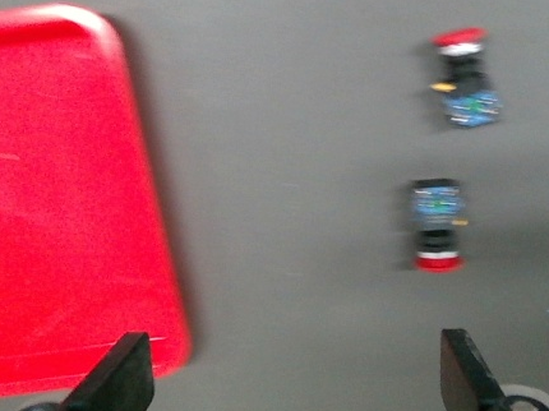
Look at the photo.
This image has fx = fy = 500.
(1) On which side, left or right, of the fingers is the red tray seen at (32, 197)?
Solution: left
(2) how far ahead along the gripper direction is the red tray
(Unit: cm) Round it. Leave out the unit.
Solution: 28
